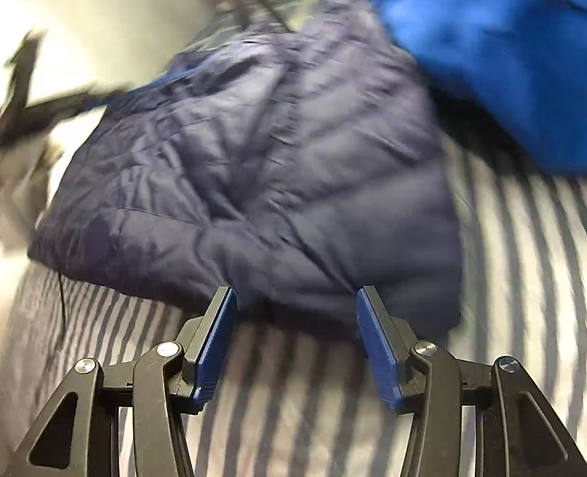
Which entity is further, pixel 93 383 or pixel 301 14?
pixel 301 14

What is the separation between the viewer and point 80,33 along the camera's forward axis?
1.635 feet

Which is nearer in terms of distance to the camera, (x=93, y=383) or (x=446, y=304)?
(x=93, y=383)

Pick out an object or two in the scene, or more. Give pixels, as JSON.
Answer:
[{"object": "grey-and-white striped sheet", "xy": [564, 282]}]

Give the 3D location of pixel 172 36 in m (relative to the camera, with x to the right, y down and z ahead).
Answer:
(-0.434, -0.700, 0.788)

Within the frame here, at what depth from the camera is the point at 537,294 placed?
0.125 meters

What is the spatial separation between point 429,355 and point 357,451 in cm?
9.9

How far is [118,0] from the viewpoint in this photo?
554 mm

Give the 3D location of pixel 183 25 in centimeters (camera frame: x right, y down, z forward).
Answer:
(-41.2, -77.3, 81.5)

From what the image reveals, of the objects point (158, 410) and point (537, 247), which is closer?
point (158, 410)

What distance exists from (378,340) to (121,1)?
1.064 metres

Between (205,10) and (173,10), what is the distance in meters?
0.180

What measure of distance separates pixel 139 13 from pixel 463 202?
1.038m

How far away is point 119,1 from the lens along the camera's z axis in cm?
55.9

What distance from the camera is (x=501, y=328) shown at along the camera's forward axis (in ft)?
0.418

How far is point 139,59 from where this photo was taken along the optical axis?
2.319 feet

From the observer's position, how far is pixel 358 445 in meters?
0.124

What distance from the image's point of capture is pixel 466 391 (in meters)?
0.057
